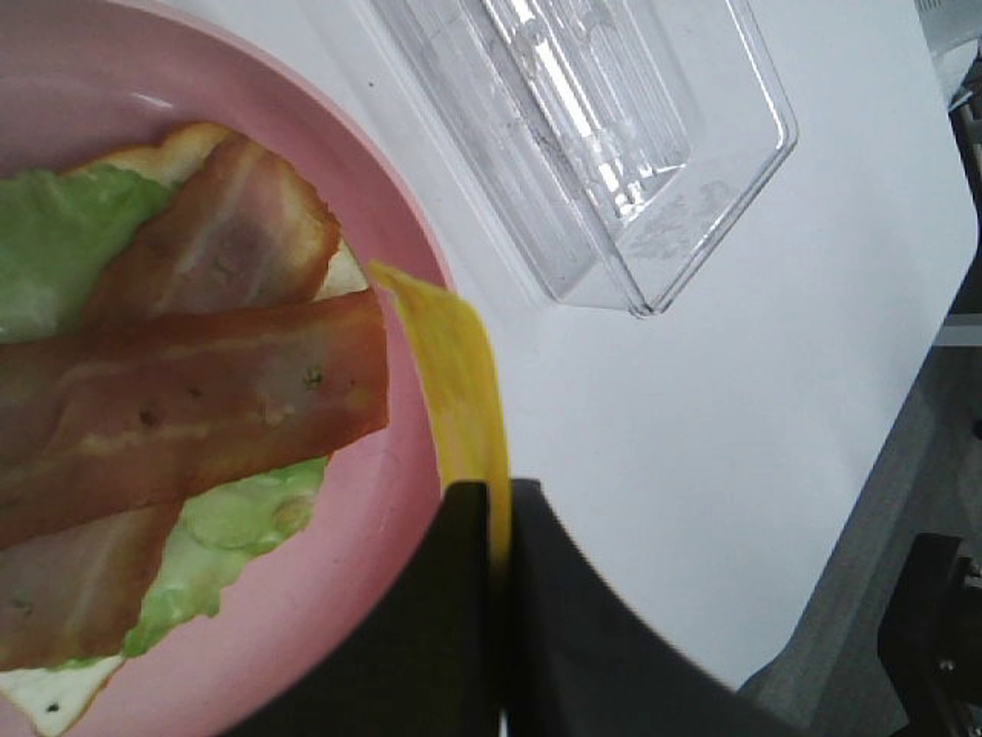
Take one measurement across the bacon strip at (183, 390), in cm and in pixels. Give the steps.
Real size ≈ 4.4 cm
Opposite edges: (170, 316), (201, 491)
Size in the image = sqrt((201 - 170)^2 + (491 - 316)^2) = 178 px
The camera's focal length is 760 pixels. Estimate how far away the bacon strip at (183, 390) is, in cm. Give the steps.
Distance = focal length * real size / size in the image = 760 * 4.4 / 178 = 18.8 cm
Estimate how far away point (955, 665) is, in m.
0.448
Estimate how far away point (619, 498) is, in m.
0.336
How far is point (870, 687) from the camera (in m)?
1.958
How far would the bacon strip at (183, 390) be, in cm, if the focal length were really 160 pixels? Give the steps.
Distance = focal length * real size / size in the image = 160 * 4.4 / 178 = 4.0 cm
